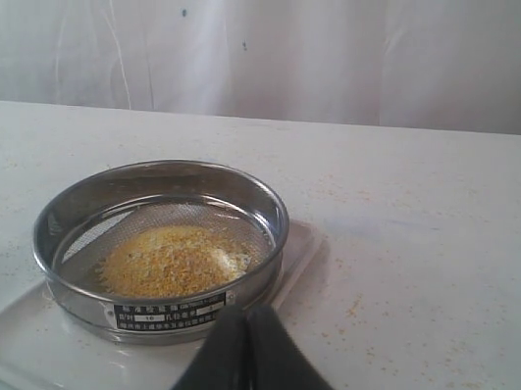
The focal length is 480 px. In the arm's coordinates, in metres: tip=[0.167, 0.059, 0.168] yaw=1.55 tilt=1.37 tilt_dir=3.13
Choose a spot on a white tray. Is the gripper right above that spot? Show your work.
White tray: pixel (23, 353)
Where the gripper would land: below the image
Error right in the image ≈ -0.160 m
Error up in the image ≈ 0.167 m
Image right, in the arm's axes = (cos(yaw), sin(yaw)) = (cos(1.55), sin(1.55)) = (0.021, 1.000)
Image up, in the arm's axes = (-sin(yaw), cos(yaw)) = (-1.000, 0.021)
Move = error right × image right + error up × image up = -0.160 × (0.021, 1.000) + 0.167 × (-1.000, 0.021) = (-0.170, -0.156) m
Goal = tip + move = (0.167, 0.059) + (-0.170, -0.156) = (-0.003, -0.097) m
Length of the move = √((-0.170)² + (-0.156)²) = 0.231 m
Lined up (within 0.02 m)? 0.231 ≥ 0.02, so no
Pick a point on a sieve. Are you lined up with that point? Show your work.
Sieve: pixel (73, 294)
Where the gripper would land: below the image
Error right in the image ≈ -0.116 m
Error up in the image ≈ 0.171 m
Image right, in the arm's axes = (cos(yaw), sin(yaw)) = (cos(1.55), sin(1.55)) = (0.021, 1.000)
Image up, in the arm's axes = (-sin(yaw), cos(yaw)) = (-1.000, 0.021)
Move = error right × image right + error up × image up = -0.116 × (0.021, 1.000) + 0.171 × (-1.000, 0.021) = (-0.173, -0.112) m
Goal = tip + move = (0.167, 0.059) + (-0.173, -0.112) = (-0.006, -0.053) m
Length of the move = √((-0.173)² + (-0.112)²) = 0.206 m
Lined up (within 0.02 m)? 0.206 ≥ 0.02, so no
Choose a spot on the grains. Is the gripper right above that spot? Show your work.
Grains: pixel (167, 261)
Where the gripper would land: below the image
Error right in the image ≈ -0.065 m
Error up in the image ≈ 0.261 m
Image right, in the arm's axes = (cos(yaw), sin(yaw)) = (cos(1.55), sin(1.55)) = (0.021, 1.000)
Image up, in the arm's axes = (-sin(yaw), cos(yaw)) = (-1.000, 0.021)
Move = error right × image right + error up × image up = -0.065 × (0.021, 1.000) + 0.261 × (-1.000, 0.021) = (-0.262, -0.060) m
Goal = tip + move = (0.167, 0.059) + (-0.262, -0.060) = (-0.095, -0.001) m
Length of the move = √((-0.262)² + (-0.060)²) = 0.269 m
Lined up (within 0.02 m)? 0.269 ≥ 0.02, so no
